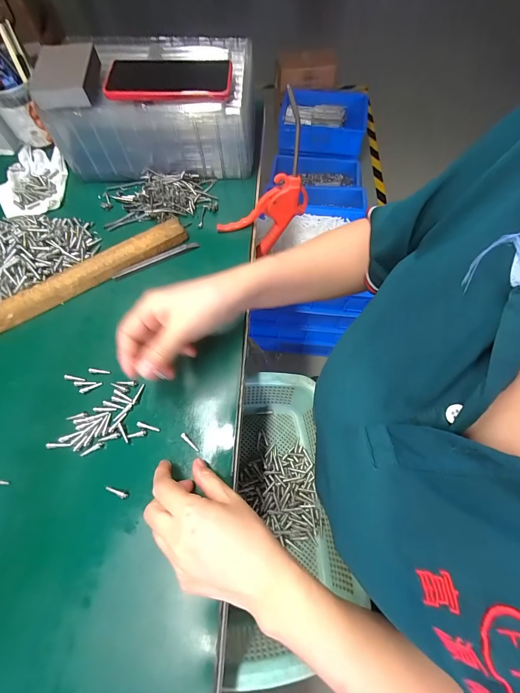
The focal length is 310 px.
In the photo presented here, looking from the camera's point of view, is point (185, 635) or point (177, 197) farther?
point (177, 197)

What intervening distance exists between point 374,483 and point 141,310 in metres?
0.233

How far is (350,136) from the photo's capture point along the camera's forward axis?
137.4 cm

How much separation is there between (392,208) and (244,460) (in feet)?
1.190

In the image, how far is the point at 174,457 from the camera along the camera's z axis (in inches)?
12.65

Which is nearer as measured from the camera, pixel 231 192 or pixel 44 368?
pixel 44 368

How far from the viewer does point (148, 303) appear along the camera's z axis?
283mm

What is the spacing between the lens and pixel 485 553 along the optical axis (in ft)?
0.486

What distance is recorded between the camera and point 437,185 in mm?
248

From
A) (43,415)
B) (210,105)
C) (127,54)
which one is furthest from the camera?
(127,54)

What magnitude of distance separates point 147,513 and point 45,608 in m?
0.126

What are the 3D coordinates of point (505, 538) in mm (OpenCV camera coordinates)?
(113, 88, 143)

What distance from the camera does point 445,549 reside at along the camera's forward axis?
0.527ft

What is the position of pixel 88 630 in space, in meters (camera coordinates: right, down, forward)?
(-0.146, 0.243, 0.265)

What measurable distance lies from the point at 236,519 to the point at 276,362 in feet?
2.907

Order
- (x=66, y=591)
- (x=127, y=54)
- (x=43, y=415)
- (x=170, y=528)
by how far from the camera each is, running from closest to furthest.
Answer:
(x=170, y=528)
(x=66, y=591)
(x=43, y=415)
(x=127, y=54)

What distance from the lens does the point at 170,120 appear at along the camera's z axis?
40.1cm

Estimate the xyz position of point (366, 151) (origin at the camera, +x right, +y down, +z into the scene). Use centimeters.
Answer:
(51.8, -94.9, 150.8)

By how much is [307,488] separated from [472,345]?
0.321m

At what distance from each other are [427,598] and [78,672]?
0.285 m

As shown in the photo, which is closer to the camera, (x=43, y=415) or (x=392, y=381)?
(x=392, y=381)

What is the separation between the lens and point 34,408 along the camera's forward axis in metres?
0.338

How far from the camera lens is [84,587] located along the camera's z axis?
279 millimetres
